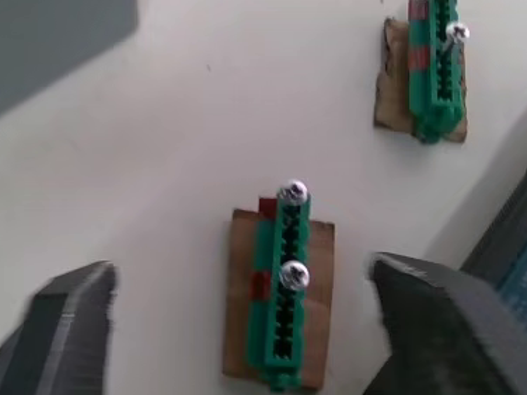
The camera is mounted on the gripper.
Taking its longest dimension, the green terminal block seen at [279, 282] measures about 2 in.
